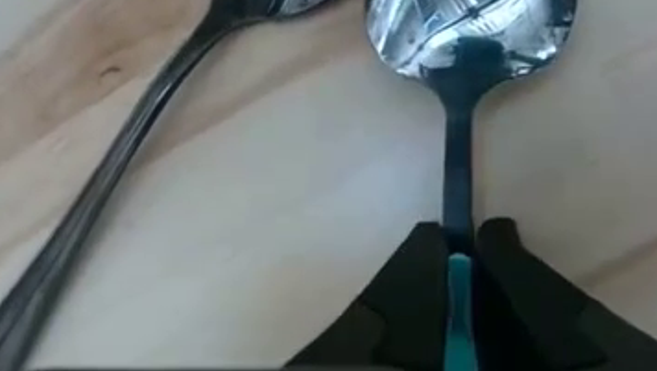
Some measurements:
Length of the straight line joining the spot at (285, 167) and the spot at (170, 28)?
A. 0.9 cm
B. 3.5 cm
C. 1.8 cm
B. 3.5 cm
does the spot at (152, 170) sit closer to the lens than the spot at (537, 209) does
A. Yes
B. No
B. No
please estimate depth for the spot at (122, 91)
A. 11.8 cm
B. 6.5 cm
A. 11.8 cm
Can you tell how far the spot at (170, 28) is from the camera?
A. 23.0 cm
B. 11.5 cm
B. 11.5 cm
